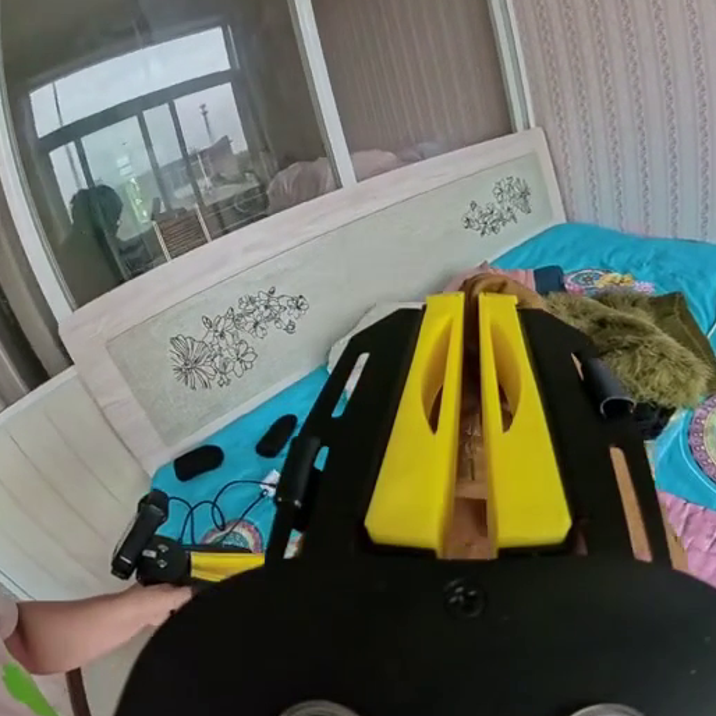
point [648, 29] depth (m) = 0.874
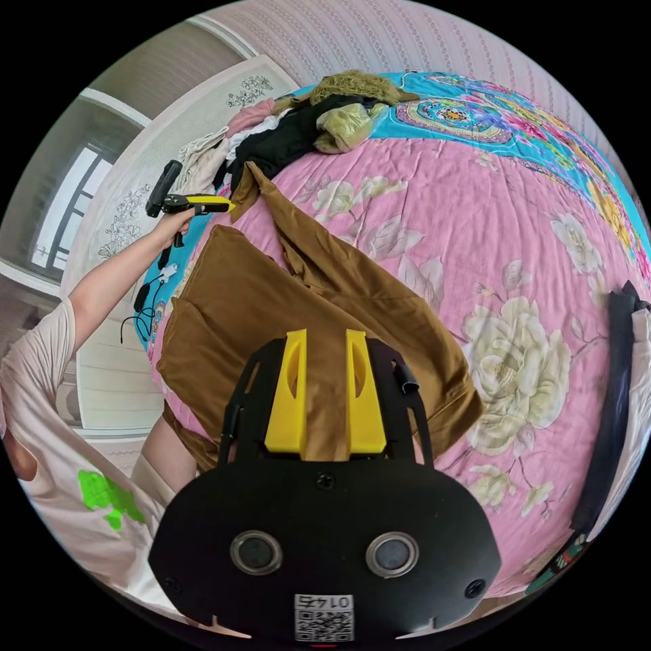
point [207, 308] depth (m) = 0.415
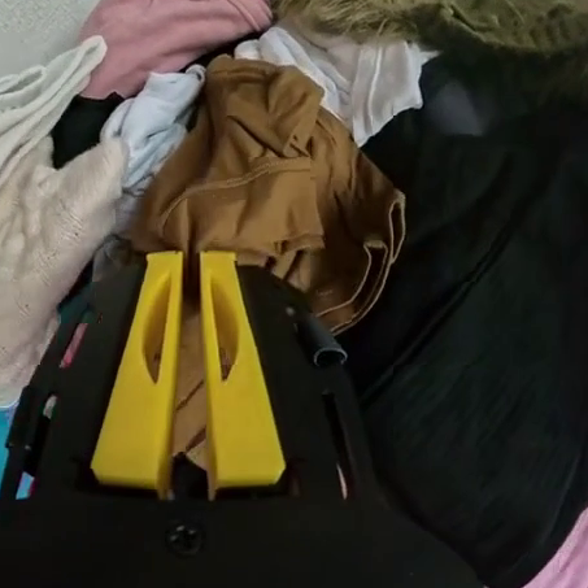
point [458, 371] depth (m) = 0.206
